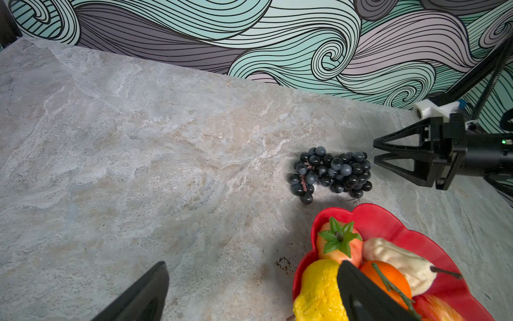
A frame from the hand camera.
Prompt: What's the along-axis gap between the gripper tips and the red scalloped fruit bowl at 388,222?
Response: 13.7 cm.

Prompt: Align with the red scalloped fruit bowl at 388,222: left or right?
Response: Right.

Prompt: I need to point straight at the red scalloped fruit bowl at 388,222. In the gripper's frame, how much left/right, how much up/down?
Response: Right by 20.0 cm; down by 10.3 cm.

